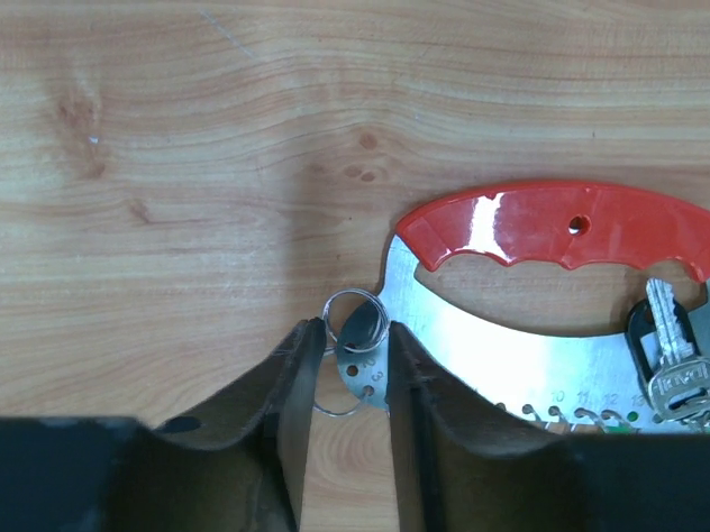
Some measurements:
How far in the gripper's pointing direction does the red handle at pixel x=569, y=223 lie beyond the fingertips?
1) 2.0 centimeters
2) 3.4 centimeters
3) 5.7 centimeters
2
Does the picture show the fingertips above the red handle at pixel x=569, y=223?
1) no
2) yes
1
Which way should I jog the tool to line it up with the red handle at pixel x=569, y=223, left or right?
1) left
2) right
2
